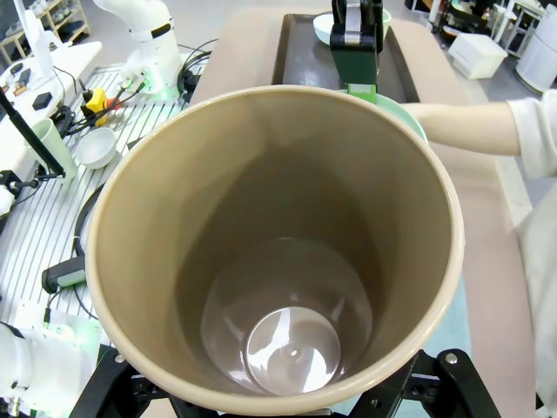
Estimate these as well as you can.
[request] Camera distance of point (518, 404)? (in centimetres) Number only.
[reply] 29.5
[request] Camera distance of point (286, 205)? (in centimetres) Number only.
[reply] 14.8
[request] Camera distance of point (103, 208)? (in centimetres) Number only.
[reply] 8.5
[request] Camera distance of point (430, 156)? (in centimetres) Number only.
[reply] 8.7
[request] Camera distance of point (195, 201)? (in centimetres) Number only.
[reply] 12.8
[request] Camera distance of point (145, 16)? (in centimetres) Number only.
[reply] 59.6
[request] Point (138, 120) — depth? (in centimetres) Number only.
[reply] 74.9
